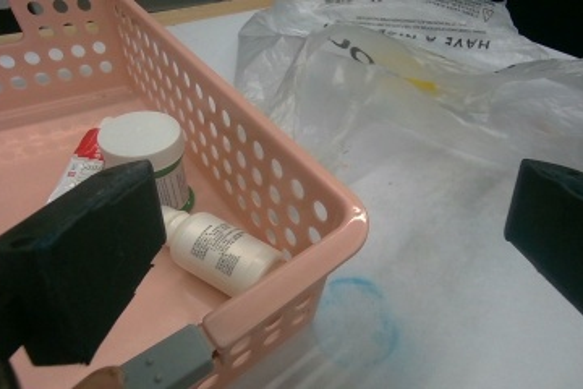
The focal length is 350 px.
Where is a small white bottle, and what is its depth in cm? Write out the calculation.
Position in the image: (221, 252)
Edges: (204, 280), (234, 226)
Apparent size = sqrt((234 - 204)^2 + (280 - 226)^2) = 62 px
Real size: about 2.9 cm
Depth = focal length * real size / apparent size = 350 * 2.9 / 62 = 16.4 cm
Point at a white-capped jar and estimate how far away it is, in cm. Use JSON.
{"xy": [144, 149], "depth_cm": 17.3}
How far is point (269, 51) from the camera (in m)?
0.37
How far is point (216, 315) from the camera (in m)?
0.09
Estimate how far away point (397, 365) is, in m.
0.17
